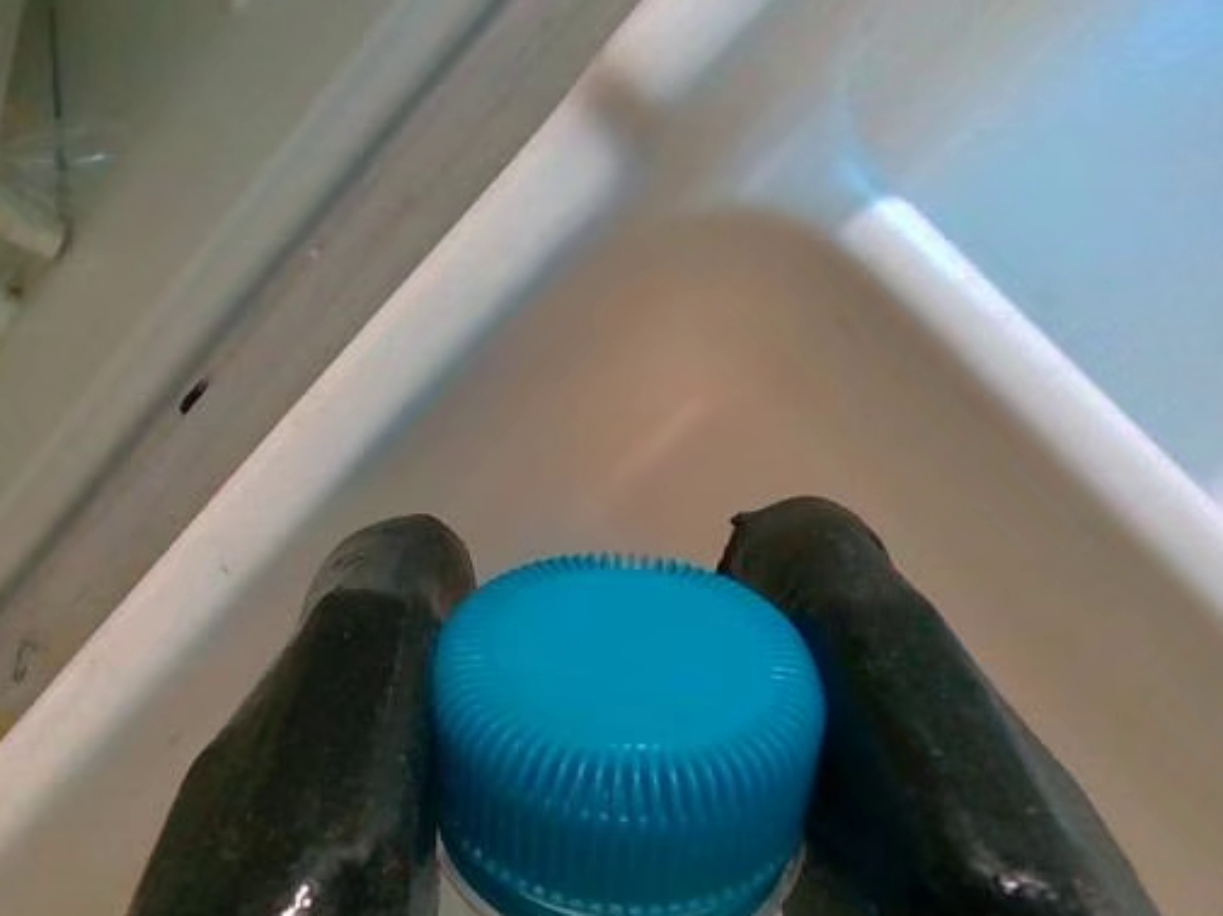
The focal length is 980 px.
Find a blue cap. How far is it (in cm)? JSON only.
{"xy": [626, 742], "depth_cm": 6.5}
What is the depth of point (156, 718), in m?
0.13
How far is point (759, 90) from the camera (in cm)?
9.6
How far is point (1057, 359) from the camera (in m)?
0.10
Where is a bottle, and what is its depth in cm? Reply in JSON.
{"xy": [621, 900], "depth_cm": 6.6}
